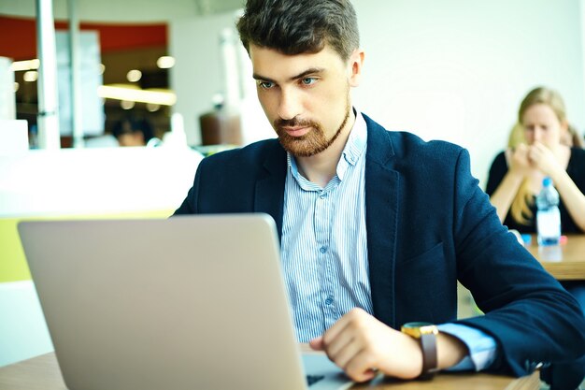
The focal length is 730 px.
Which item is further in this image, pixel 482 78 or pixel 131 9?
pixel 131 9

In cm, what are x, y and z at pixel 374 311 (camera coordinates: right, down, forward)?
(16, 23, 143)

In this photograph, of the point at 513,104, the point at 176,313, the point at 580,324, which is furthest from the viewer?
the point at 513,104

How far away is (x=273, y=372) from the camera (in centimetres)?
83

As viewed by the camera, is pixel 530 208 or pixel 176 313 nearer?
pixel 176 313

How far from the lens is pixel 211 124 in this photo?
4141 mm

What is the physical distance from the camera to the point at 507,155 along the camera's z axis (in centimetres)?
358

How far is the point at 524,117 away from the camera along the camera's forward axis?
3.54 meters

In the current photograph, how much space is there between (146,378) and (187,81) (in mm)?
6640

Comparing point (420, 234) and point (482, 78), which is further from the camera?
point (482, 78)

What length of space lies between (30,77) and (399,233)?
7.47 metres

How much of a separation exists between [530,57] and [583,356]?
4299 mm

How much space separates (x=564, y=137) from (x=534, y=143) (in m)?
0.31

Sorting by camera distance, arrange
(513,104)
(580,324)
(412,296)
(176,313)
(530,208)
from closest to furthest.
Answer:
1. (176,313)
2. (580,324)
3. (412,296)
4. (530,208)
5. (513,104)

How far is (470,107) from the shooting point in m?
5.59

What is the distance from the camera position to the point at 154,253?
843 mm

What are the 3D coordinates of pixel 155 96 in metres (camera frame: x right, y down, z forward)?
(-3.01, -2.16, 15.99)

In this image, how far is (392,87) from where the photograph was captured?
6.10m

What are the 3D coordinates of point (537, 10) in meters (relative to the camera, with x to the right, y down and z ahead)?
(1.72, -1.29, 5.10)

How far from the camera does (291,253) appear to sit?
5.05ft

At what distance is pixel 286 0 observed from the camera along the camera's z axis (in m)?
1.46

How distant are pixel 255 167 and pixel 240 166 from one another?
0.04 metres

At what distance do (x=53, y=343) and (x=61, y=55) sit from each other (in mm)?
6907
